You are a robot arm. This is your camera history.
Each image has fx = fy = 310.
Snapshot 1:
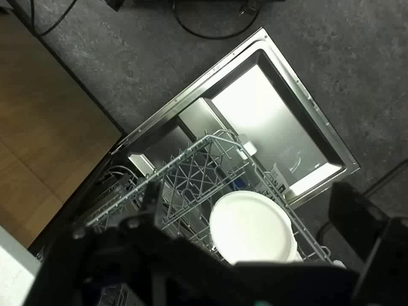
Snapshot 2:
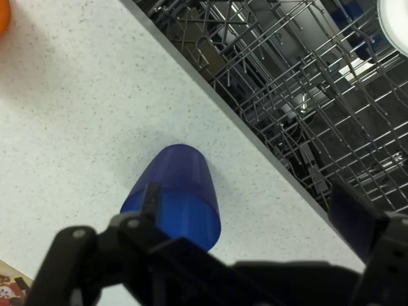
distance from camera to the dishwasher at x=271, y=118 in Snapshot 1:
107.5 cm
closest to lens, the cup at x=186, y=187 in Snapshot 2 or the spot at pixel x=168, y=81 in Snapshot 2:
The cup at x=186, y=187 in Snapshot 2
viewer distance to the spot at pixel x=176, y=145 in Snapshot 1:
110.7 cm
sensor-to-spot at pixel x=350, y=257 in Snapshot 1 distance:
141.5 cm
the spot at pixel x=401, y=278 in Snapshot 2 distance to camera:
8.5 cm
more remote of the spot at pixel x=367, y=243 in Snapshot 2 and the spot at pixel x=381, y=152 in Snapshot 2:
The spot at pixel x=381, y=152 in Snapshot 2
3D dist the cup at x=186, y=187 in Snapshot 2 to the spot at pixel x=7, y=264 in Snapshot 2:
33.7 cm
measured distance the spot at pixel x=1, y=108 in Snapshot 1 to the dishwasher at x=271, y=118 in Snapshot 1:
79.0 cm
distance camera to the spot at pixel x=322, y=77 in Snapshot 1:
117.5 cm
